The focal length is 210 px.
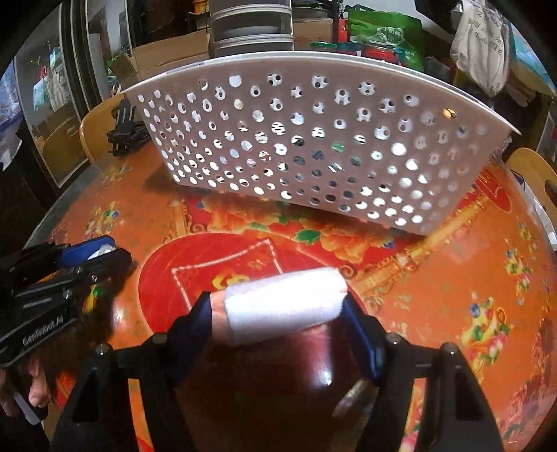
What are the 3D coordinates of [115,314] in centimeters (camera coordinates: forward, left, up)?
(12.9, 13.0, -6.2)

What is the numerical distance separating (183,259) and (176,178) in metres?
0.090

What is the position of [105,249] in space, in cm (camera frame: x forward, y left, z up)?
(13.7, 14.3, -0.9)

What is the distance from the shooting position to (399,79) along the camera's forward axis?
0.212ft

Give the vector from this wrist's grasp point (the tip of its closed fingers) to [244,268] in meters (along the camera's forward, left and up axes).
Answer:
(0.025, 0.024, 0.015)

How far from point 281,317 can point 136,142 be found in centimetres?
38.0

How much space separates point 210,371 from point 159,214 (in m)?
0.158

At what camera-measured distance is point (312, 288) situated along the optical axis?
10.9cm

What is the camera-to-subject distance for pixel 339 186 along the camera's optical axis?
0.451ft

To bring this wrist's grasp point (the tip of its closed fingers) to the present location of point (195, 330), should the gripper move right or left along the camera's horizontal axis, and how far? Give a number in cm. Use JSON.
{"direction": "left", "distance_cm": 3.6}

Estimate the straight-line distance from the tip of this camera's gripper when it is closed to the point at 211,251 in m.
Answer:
0.068

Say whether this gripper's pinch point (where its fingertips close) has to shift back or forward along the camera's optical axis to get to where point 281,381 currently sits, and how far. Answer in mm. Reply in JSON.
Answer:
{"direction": "back", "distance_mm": 25}

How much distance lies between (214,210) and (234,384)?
0.147 metres

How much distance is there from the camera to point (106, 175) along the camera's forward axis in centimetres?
27.1

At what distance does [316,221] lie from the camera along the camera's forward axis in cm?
17.8

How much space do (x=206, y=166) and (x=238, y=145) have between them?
0.044 meters

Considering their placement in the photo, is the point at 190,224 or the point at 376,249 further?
the point at 190,224

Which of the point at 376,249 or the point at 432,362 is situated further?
the point at 376,249

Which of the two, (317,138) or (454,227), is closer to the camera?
(317,138)

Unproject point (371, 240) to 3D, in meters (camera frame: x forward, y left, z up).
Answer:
(0.162, -0.078, -0.001)

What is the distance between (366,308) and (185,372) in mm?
114

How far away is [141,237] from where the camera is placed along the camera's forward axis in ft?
0.582

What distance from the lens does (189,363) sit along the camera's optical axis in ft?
0.232

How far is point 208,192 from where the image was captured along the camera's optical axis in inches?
8.25

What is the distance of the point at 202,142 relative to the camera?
0.141 metres

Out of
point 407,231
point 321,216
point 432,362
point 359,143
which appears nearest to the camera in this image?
point 432,362

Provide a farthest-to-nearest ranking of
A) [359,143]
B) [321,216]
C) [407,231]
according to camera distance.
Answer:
[321,216], [407,231], [359,143]
